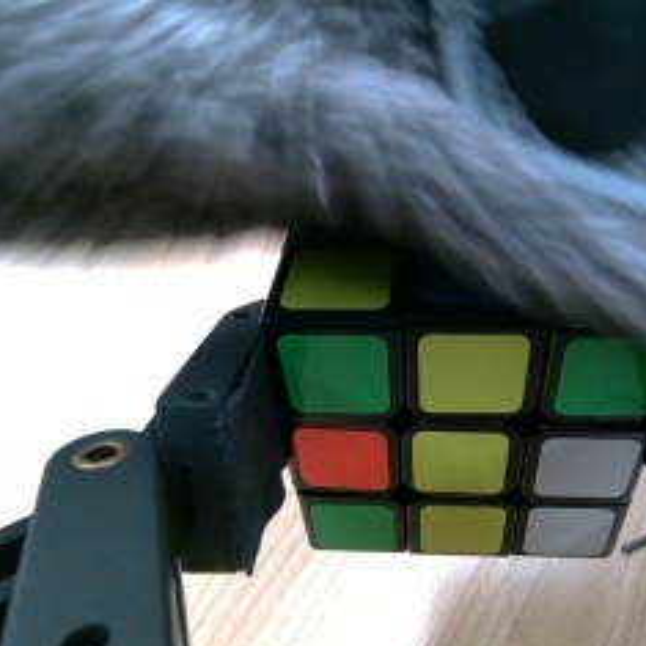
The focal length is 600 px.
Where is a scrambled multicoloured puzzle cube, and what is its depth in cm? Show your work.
Pixel: (471, 413)
Edge pixels: (278, 370), (627, 498)
Size in the image = √((627 − 278)² + (498 − 370)²) = 372 px
True size ≈ 5.8 cm
Distance from the camera = focal length × true size ÷ size in the image = 600 × 5.8 ÷ 372 = 9.4 cm
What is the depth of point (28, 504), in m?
0.23
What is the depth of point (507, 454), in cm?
9.2
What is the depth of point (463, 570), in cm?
17.5
